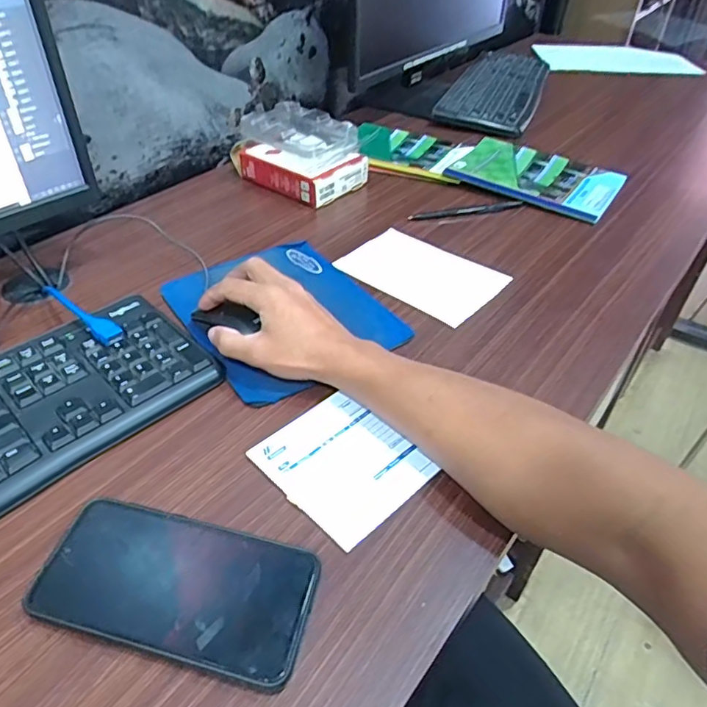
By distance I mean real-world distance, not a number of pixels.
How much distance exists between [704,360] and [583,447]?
1.795m

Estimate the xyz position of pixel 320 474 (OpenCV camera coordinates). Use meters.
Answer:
(-0.024, 0.088, 0.398)

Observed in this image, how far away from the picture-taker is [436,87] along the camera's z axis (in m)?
1.065

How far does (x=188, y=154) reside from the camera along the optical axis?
0.798 metres

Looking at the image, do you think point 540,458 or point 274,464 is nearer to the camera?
point 540,458

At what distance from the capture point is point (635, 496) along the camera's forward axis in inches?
12.36

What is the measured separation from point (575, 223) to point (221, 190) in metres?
0.464

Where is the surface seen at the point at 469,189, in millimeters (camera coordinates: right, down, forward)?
(156, -222, 766)

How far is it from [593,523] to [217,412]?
0.281 metres

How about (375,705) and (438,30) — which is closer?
(375,705)

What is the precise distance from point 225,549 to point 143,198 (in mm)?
576

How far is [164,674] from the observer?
0.292 meters

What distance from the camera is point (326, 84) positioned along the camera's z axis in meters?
0.978

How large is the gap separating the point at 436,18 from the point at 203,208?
747mm

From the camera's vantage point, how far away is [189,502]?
37.6 centimetres

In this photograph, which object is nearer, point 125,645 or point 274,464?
point 125,645

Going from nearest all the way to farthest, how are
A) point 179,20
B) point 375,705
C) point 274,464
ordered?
point 375,705, point 274,464, point 179,20

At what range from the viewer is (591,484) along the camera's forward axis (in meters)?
0.326

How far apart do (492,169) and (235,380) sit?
0.523 meters

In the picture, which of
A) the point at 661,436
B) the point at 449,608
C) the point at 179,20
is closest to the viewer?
the point at 449,608

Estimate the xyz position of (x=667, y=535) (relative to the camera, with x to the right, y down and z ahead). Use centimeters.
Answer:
(16.7, 9.7, 30.3)

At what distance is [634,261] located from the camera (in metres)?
0.648

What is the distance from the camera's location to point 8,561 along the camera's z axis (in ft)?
1.114
